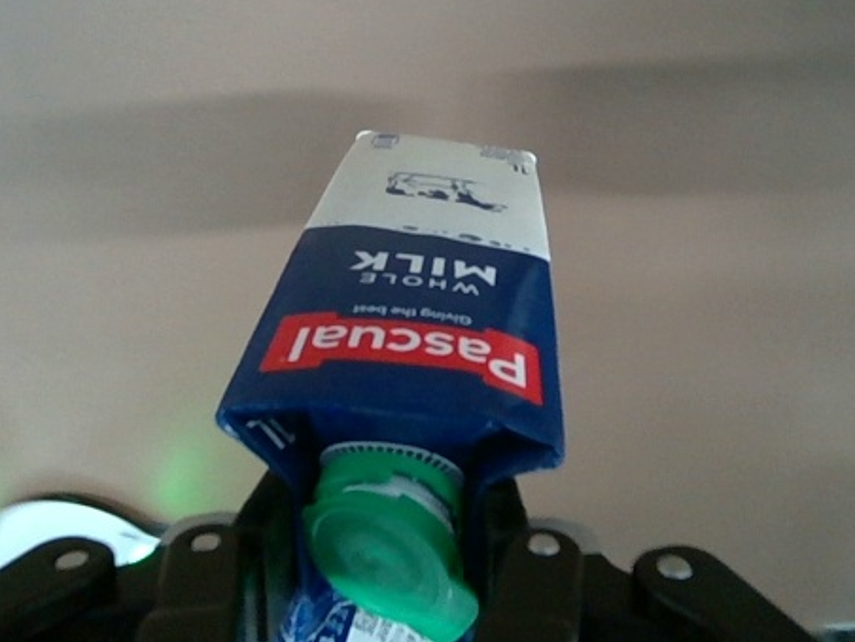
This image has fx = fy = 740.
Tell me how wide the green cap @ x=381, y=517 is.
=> Approximately 2.6 cm
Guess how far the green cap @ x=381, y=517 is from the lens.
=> Approximately 12.6 cm
